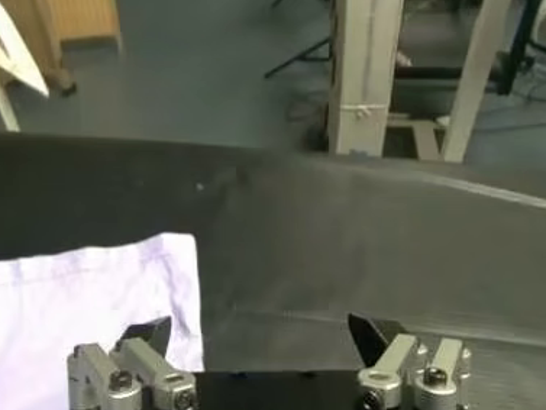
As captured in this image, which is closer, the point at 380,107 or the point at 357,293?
the point at 357,293

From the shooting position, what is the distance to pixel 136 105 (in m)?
2.075

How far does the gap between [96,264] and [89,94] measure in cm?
206.2

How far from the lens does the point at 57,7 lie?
2.272m

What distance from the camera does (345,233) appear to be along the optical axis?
1.075ft

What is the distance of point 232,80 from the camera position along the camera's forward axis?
2.234 m

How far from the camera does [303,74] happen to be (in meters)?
2.252

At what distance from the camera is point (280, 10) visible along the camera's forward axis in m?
2.889

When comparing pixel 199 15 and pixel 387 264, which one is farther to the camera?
pixel 199 15

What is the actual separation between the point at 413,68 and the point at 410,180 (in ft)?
6.265

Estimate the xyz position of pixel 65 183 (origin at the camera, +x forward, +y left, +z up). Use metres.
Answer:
(0.372, 0.167, 0.018)

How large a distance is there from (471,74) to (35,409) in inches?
49.08

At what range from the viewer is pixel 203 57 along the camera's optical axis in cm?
243.7

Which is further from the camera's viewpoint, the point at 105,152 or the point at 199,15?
the point at 199,15

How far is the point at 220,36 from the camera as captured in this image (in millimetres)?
2628

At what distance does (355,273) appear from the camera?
30.2cm

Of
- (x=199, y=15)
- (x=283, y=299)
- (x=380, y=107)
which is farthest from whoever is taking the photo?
(x=199, y=15)

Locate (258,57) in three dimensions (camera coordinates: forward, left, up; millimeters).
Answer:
(2404, 77, 740)

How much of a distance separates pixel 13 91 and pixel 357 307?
2.373m

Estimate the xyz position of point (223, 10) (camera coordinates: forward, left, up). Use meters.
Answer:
(2.922, 0.306, 1.189)

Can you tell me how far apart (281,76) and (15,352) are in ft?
6.925

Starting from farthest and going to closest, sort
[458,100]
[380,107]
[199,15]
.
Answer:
1. [199,15]
2. [458,100]
3. [380,107]

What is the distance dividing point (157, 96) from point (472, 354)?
205.4 centimetres
